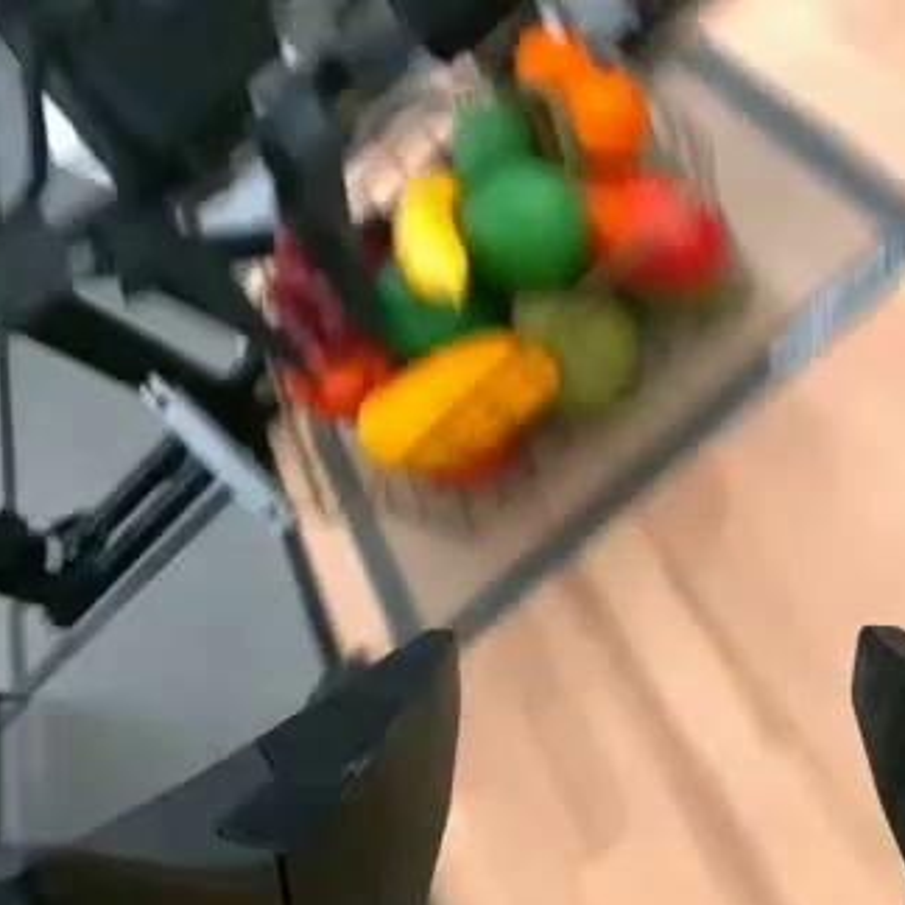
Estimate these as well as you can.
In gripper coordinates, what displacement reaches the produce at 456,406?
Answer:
Left: 2.8 inches, down: 2.5 inches and forward: 15.0 inches.
